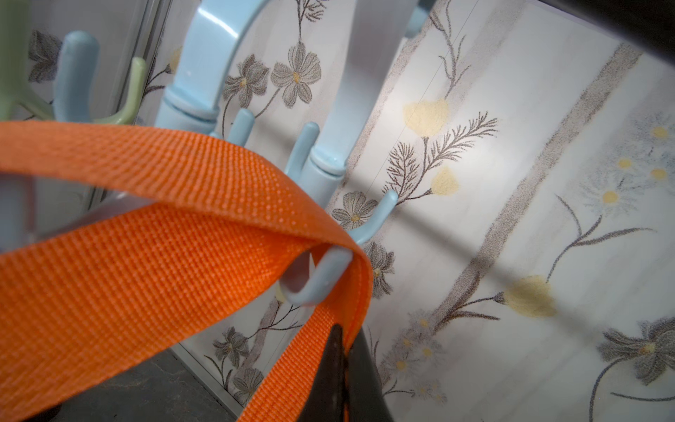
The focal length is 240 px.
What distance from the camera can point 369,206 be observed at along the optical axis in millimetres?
474

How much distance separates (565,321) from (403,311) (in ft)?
0.854

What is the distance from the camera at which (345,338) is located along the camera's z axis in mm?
83

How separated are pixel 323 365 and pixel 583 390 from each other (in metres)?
0.567

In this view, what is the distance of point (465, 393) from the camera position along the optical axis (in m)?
0.450

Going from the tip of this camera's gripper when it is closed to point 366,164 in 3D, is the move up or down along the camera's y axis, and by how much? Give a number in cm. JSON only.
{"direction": "up", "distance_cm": 12.5}

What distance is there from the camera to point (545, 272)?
39.8 centimetres

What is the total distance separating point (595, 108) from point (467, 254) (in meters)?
0.279

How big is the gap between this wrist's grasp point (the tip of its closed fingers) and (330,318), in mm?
14

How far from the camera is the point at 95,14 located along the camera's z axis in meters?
0.469

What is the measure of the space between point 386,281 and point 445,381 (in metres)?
0.208

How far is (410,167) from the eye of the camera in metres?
0.446

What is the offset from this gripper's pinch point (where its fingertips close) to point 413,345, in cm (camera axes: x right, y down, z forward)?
(14.0, 21.0, 37.6)

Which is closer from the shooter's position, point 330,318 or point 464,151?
point 330,318

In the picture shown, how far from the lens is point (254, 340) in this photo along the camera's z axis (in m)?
0.562

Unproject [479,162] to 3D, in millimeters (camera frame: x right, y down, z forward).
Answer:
(237, -67, 413)

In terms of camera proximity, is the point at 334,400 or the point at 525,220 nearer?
the point at 334,400

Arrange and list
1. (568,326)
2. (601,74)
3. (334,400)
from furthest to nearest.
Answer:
(568,326), (601,74), (334,400)

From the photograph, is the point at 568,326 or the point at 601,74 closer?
the point at 601,74

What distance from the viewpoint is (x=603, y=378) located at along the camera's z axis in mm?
381

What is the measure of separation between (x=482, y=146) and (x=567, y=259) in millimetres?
218

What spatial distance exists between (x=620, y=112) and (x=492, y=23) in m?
0.228

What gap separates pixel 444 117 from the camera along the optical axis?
1.385 ft

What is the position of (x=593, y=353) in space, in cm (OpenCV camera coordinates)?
(40.6, 22.6, 38.3)

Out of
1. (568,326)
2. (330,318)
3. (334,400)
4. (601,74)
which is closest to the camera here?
(334,400)

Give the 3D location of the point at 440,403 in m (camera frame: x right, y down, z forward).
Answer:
(0.192, 0.364, 0.464)

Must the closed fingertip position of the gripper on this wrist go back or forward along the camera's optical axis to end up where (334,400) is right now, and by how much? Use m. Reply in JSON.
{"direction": "back", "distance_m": 0.035}
